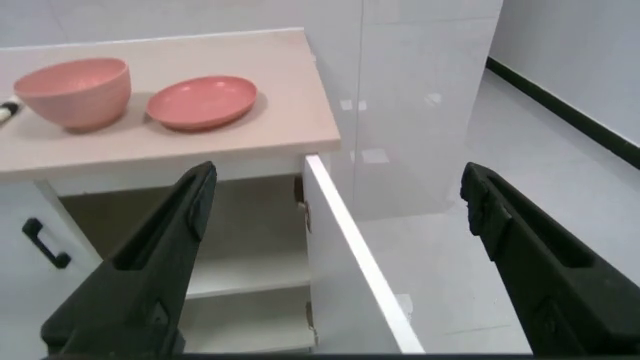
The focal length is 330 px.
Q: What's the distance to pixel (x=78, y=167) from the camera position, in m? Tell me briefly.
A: Pixel (x=78, y=167) is at a depth of 0.41 m.
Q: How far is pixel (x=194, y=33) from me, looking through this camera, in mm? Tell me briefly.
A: The estimated depth of pixel (x=194, y=33) from the camera is 882 mm.
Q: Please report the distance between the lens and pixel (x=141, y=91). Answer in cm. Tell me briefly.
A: Along the camera's viewing axis, pixel (x=141, y=91) is 58 cm out.
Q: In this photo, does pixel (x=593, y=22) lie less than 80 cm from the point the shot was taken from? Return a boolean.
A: false
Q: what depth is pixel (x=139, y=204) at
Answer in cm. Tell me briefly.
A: Measured from the camera, pixel (x=139, y=204) is 86 cm away.
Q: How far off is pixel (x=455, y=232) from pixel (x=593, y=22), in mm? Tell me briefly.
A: The distance from pixel (x=593, y=22) to pixel (x=455, y=232) is 1232 mm.
